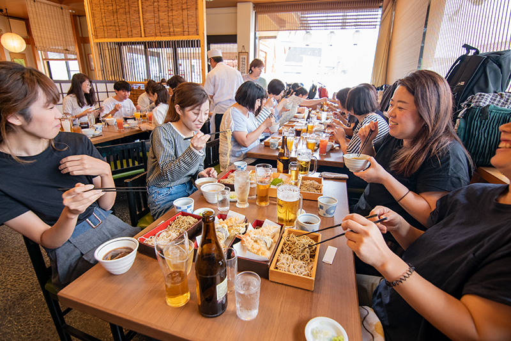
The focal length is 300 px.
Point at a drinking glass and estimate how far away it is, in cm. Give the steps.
Position in the image: (174, 265)
Opposite edges: (170, 228), (178, 306)
Size in pixels = sqrt((178 - 170)^2 + (306 - 228)^2) = 78 px
Actual size: about 15.0 cm
Distance = focal length * actual size / size in pixels = 300 * 15.0 / 78 = 57.7 cm
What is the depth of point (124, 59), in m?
4.200
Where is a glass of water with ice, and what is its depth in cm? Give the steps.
Position in the image: (247, 295)
Opposite edges: (246, 320), (247, 271)
Size in pixels = sqrt((247 - 246)^2 + (320 - 271)^2) = 49 px
Actual size: about 8.9 cm
Distance = focal length * actual size / size in pixels = 300 * 8.9 / 49 = 54.5 cm
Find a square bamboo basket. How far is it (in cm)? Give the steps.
Position in the image: (290, 276)
Opposite edges: (290, 285), (303, 231)
Size in pixels = sqrt((303 - 290)^2 + (285 - 231)^2) = 56 px
Actual size: about 11.2 cm
Distance = focal length * actual size / size in pixels = 300 * 11.2 / 56 = 60.0 cm
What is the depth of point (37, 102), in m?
0.768
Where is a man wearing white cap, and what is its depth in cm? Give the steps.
Position in the image: (220, 87)
Opposite edges: (218, 130), (221, 51)
Size in pixels = sqrt((221 - 218)^2 + (130 - 51)^2) = 79 px
Actual size: about 74.4 cm
Distance = focal length * actual size / size in pixels = 300 * 74.4 / 79 = 282.5 cm
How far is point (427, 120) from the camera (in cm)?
90.0
